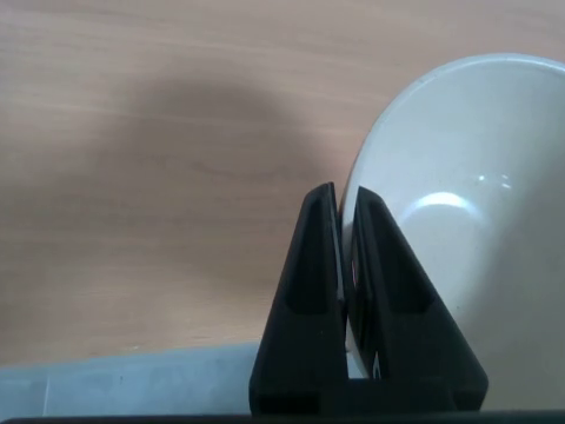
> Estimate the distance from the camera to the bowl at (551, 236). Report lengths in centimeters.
16.1 cm or so.
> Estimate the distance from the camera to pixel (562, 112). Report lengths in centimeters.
14.4 cm or so.
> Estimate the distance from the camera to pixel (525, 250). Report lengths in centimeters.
16.5 cm or so.
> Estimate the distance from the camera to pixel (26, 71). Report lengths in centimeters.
22.6 cm or so.
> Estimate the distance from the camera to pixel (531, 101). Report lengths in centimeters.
14.2 cm or so.
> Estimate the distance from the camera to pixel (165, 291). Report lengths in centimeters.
19.5 cm or so.
